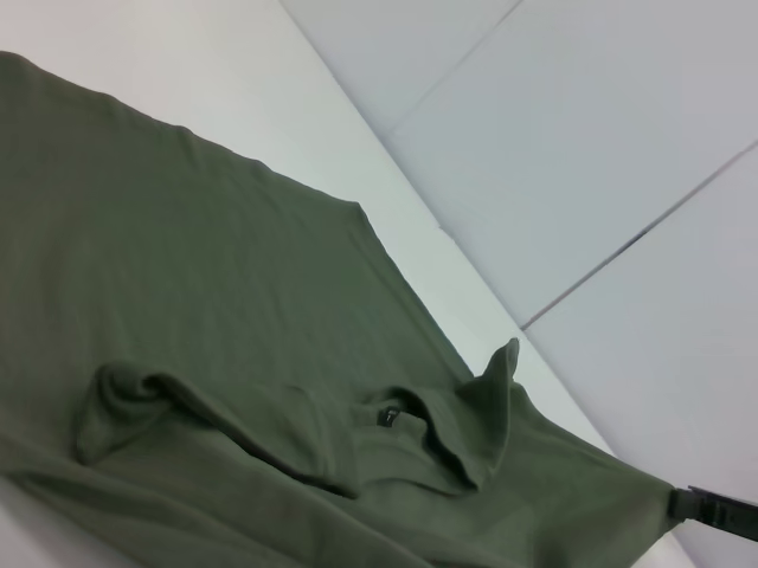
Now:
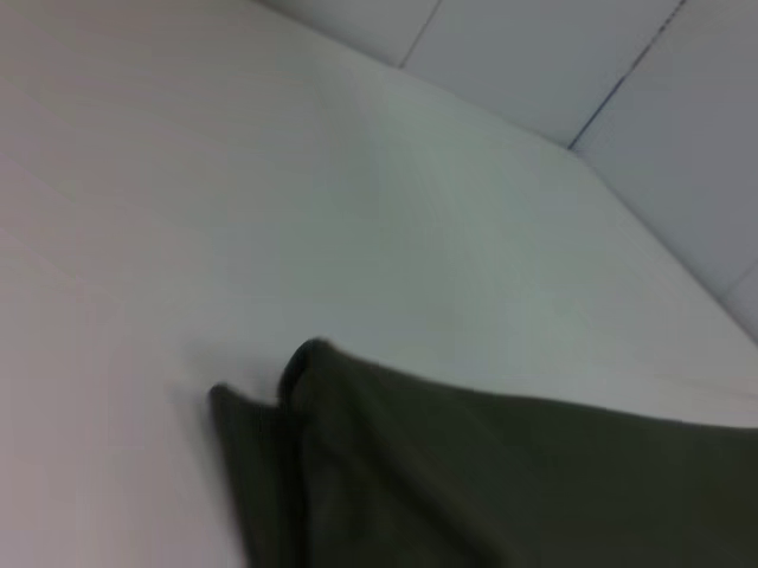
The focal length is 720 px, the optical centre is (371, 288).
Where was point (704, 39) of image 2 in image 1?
out of view
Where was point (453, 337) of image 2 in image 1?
[103, 58]
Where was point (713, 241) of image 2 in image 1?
[380, 87]
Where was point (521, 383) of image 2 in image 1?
[172, 114]
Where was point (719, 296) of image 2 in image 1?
[381, 135]
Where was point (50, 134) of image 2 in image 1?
out of view
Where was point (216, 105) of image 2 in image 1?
out of view
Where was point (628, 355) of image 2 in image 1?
[285, 138]
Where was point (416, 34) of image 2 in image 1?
out of view
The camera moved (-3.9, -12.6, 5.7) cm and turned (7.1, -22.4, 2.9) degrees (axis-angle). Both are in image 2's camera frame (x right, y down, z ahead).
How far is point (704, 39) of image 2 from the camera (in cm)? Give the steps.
In image 1: out of view, so can't triangulate
Depth ≈ 110.4 cm
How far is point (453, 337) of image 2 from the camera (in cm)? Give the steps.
In image 1: (103, 58)
Lens distortion: small
With the camera's turn undone = (103, 58) rotated by (-7.1, 22.4, -2.9) degrees = (391, 171)
Disparity in y = 171 - 337 = -166 px
Pixels from centre = 171 - 288 = -117 px
Depth = (focal length × move down - pixels from centre × move ahead) / disparity = (720 × (-12.6) - (-117) × 5.7) / (-166) = (-9072 - (-666.9)) / (-166) = -8405.1 / (-166) = 50.6 cm
